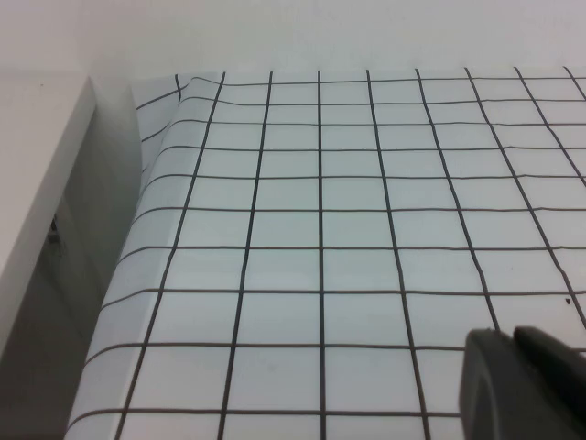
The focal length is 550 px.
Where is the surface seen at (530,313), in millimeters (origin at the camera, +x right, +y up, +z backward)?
(138, -49, -319)

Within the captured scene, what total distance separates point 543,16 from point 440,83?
10.6 centimetres

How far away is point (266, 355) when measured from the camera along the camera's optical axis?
299mm

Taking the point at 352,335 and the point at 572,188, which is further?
the point at 572,188

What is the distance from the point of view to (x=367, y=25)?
0.521 m

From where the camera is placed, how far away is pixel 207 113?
49.9cm

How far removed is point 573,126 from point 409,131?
0.137 metres

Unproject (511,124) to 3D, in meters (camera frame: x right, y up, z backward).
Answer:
(0.189, 0.088, -0.473)

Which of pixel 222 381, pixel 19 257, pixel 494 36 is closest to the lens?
pixel 222 381

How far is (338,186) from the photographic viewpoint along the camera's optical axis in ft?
1.358

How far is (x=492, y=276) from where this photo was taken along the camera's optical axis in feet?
1.117

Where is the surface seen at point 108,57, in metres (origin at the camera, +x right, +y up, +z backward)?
(-0.179, 0.168, -0.551)

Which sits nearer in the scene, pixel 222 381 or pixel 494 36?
pixel 222 381

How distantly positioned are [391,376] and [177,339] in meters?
0.118

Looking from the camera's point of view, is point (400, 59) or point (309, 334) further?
point (400, 59)

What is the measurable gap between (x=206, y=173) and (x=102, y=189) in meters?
0.275

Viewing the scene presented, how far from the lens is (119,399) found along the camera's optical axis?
282mm

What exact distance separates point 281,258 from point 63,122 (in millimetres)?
280

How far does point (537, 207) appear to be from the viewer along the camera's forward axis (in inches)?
15.31

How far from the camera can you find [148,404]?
0.910 ft

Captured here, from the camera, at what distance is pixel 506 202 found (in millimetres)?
394

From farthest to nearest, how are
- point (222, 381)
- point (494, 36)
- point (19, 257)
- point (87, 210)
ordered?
point (87, 210), point (494, 36), point (19, 257), point (222, 381)

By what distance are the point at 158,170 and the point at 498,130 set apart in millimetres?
282
